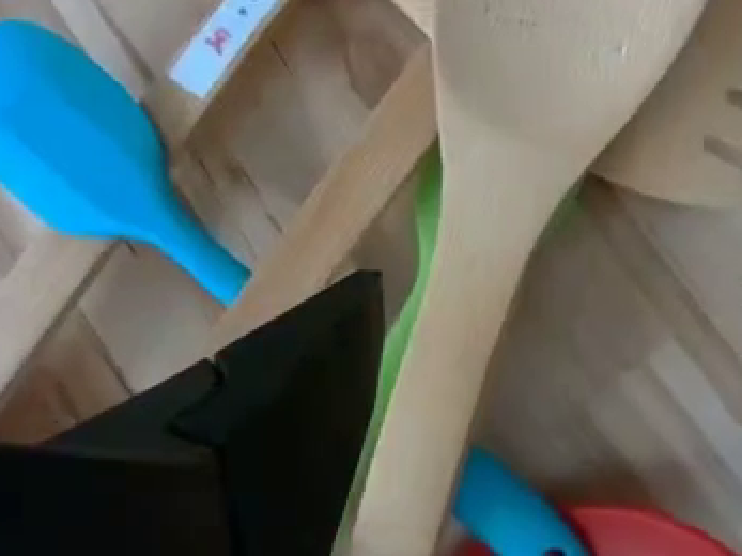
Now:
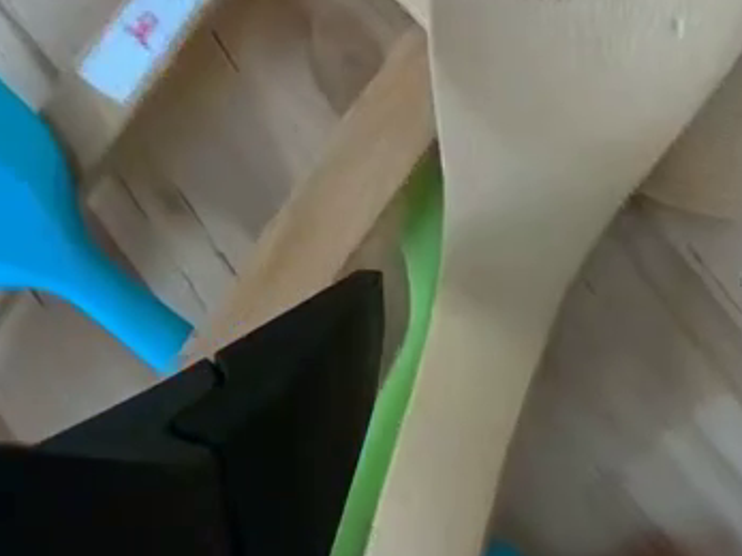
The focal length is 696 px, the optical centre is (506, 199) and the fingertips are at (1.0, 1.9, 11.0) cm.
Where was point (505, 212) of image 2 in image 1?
[488, 191]
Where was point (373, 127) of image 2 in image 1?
[394, 119]
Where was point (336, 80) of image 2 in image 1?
[367, 82]
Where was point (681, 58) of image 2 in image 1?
[623, 74]
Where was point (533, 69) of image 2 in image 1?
[512, 79]
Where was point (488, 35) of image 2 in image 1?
[479, 52]
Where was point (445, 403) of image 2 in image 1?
[439, 337]
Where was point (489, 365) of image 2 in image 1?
[473, 312]
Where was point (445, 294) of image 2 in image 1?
[441, 257]
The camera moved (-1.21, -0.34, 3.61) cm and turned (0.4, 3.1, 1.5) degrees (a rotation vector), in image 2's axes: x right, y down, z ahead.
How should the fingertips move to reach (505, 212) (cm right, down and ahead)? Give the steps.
In image 1: (488, 191)
Lens distortion: small
With the camera's turn undone = (488, 191) rotated by (-0.4, -3.1, -1.5) degrees = (450, 197)
Shift in x = 450 - 505 = -55 px
Pixels from centre = 450 - 506 = -56 px
Depth = (focal length * move right - pixels from centre * move ahead) / shift = (696 * (-1.21) - (-56) * 3.61) / (-55) = (-842.16 - (-202.16)) / (-55) = -640 / (-55) = 11.6 cm
Right of the camera = (x - centre x) * depth / focal length = (505 - 506) * 11.6 / 696 = 0.0 cm
Down from the camera = (y - centre y) * depth / focal length = (212 - 199) * 11.6 / 696 = 0.2 cm
From the fingertips = (right, down, depth) - fingertips = (0.0, 0.2, 11.6) - (1.0, 1.9, 11.0) = (-1.0, -1.7, 0.6) cm
Between the fingers? maybe
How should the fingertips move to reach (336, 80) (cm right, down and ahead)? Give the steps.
In image 1: (367, 82)
Lens distortion: small, but the parallax is too slight for a reliable depth
Estimated depth ~ 15.2 cm
Right of the camera = (x - centre x) * depth / focal length = (336 - 506) * 15.2 / 696 = -3.7 cm
Down from the camera = (y - centre y) * depth / focal length = (80 - 199) * 15.2 / 696 = -2.6 cm
From the fingertips = (right, down, depth) - fingertips = (-3.7, -2.6, 15.2) - (1.0, 1.9, 11.0) = (-4.7, -4.5, 4.2) cm
Between the fingers? no
